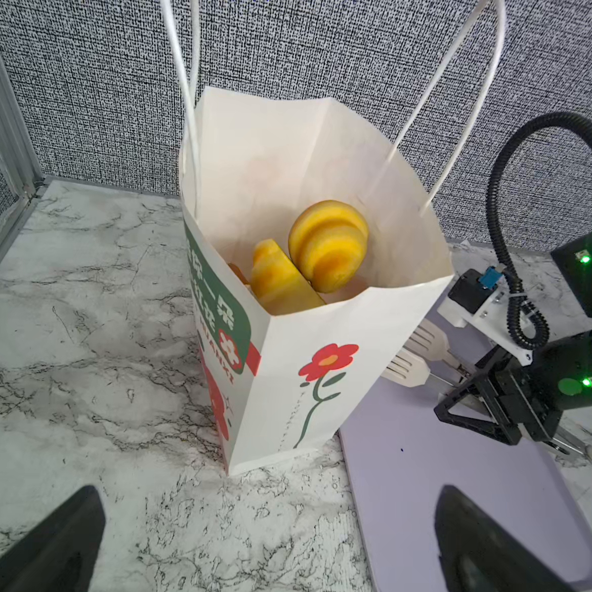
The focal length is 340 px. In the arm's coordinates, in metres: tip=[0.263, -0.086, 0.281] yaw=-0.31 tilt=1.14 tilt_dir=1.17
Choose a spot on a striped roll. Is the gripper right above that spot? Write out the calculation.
Striped roll: at (328, 252)
Spot straight below the gripper: (205, 564)
Error right in the image ≈ 0.060 m
Error up in the image ≈ 0.161 m
Image right, in the arm's axes = (cos(yaw), sin(yaw)) = (cos(-0.31), sin(-0.31)) = (0.952, -0.305)
Image up, in the arm's axes = (-sin(yaw), cos(yaw)) = (0.305, 0.952)
Move = error right * image right + error up * image up = 0.060 * (0.952, -0.305) + 0.161 * (0.305, 0.952) = (0.106, 0.135) m
Goal = tip + move = (0.263, -0.086) + (0.106, 0.135) = (0.369, 0.049) m
Length of the move = sqrt(0.106^2 + 0.135^2) = 0.172 m
Lined up (within 0.02 m)? 0.172 >= 0.02, so no
